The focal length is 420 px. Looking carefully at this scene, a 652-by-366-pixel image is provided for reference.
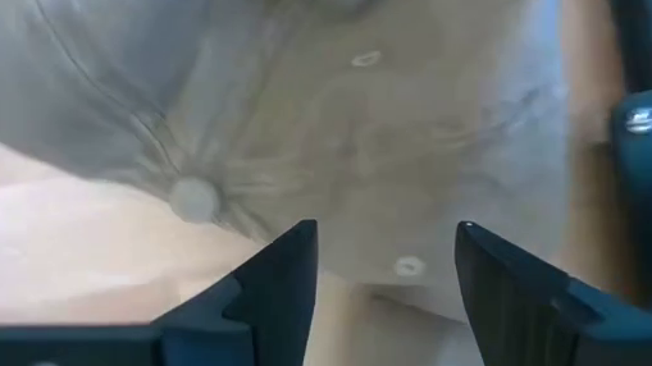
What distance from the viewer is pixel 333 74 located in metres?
0.131

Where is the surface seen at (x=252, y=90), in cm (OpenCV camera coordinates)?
(-2.4, -3.0, 13.7)

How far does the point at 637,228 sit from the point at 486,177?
0.066m

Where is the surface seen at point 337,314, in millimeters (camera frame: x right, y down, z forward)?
(5, 51, 167)

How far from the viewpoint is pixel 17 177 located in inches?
6.65

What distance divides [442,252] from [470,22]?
69mm

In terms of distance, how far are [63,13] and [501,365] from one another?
0.126 metres

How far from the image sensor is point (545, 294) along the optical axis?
6.6 centimetres

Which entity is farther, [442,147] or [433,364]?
[433,364]

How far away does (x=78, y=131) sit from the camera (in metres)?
0.125

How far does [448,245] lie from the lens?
12.7 centimetres

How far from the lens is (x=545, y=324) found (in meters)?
0.066

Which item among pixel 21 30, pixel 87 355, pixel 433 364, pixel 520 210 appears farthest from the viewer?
pixel 433 364

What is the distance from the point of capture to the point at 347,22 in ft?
0.416

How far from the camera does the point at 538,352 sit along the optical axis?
0.068 meters

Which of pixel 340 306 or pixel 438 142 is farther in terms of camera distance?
pixel 340 306

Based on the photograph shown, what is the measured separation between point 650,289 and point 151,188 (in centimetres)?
17.7

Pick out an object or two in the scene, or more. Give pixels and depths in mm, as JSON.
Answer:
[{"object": "top button", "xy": [195, 197], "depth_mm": 139}]
